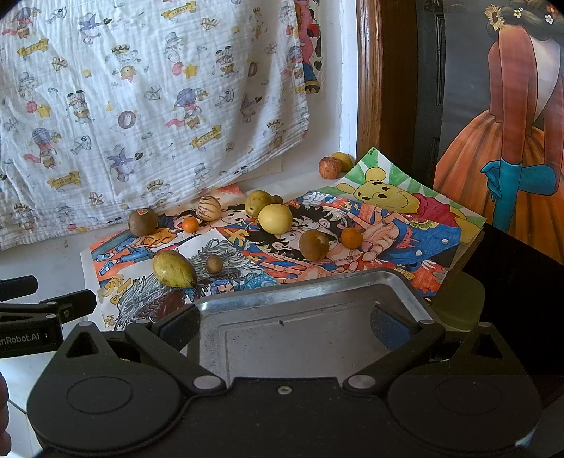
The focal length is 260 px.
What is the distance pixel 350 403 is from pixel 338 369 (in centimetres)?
23.5

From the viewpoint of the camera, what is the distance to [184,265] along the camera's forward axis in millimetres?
355

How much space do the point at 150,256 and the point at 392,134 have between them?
706 millimetres

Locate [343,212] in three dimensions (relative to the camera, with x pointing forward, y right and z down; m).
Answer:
(0.531, 0.121, -0.062)

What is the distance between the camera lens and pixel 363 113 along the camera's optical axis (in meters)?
0.655

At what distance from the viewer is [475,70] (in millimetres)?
484

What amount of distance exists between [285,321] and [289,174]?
0.483 metres

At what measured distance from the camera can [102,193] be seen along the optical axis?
424mm

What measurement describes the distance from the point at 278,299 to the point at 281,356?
86 millimetres

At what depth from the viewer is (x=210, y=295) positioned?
34.2 centimetres

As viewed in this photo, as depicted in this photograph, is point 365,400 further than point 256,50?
No

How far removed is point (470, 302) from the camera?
626mm

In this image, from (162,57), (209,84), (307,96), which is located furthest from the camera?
(307,96)

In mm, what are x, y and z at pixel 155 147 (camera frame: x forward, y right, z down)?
(447, -252, -186)

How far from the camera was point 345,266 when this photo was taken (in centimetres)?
40.3

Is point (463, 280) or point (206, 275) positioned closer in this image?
point (206, 275)

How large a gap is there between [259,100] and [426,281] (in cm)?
51.2

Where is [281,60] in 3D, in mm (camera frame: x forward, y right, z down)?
(511, -9, -427)

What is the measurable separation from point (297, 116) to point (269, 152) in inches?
4.75

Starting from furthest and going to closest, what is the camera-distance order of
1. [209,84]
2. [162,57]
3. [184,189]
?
[184,189] > [209,84] > [162,57]

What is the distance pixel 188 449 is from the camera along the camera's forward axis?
35mm

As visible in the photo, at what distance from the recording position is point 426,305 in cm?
29.5

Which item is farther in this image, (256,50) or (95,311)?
(256,50)
